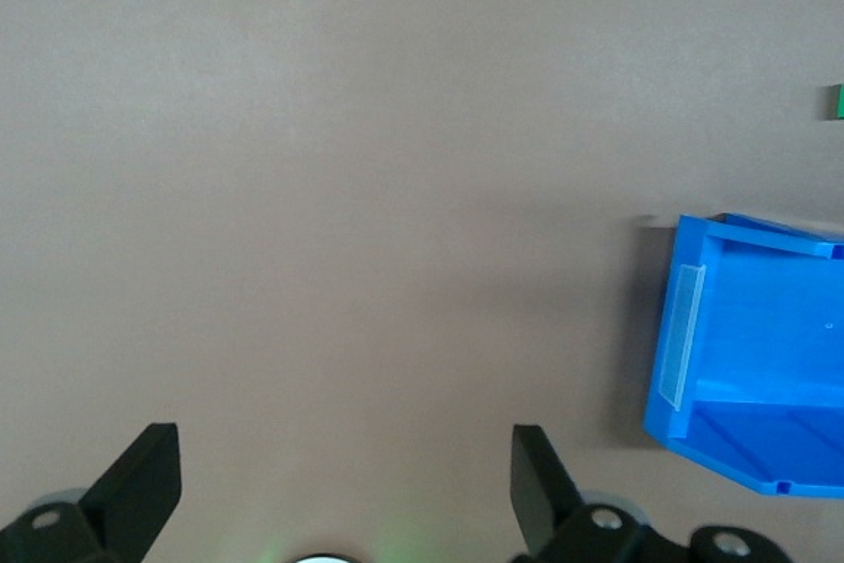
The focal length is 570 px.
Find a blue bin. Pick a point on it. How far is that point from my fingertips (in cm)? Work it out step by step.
Where the fingertips would meet: at (346, 462), depth ≈ 16.4 cm
Blue bin: at (745, 401), depth ≈ 65.0 cm
Forward = object depth − fingertip depth = 65.0 − 16.4 = 48.6 cm
Right of the fingertips ≈ 43.3 cm
Down from the fingertips ≈ 11.6 cm
Total distance = √(forward² + right² + down²) = √(48.6² + 43.3² + 11.6²) = 66.1 cm
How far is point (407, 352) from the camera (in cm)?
64.9
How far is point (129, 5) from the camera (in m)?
0.58
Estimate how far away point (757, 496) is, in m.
0.68
